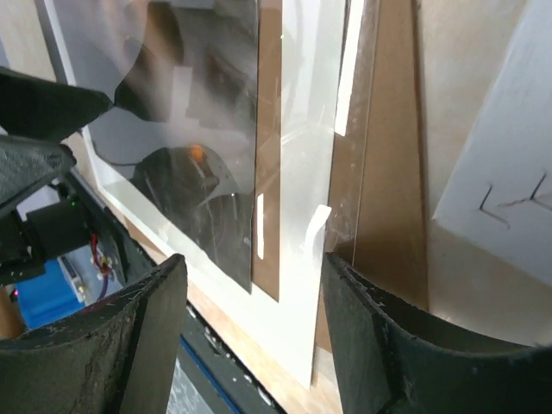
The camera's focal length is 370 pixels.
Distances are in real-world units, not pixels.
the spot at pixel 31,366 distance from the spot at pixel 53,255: 44 cm.
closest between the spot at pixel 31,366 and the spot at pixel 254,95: The spot at pixel 31,366.
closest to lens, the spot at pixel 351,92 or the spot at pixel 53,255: The spot at pixel 351,92.
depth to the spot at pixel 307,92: 13 cm.
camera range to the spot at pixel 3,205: 19 cm.
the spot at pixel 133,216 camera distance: 33 cm.
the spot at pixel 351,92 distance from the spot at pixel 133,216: 27 cm.
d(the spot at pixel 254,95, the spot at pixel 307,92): 3 cm.
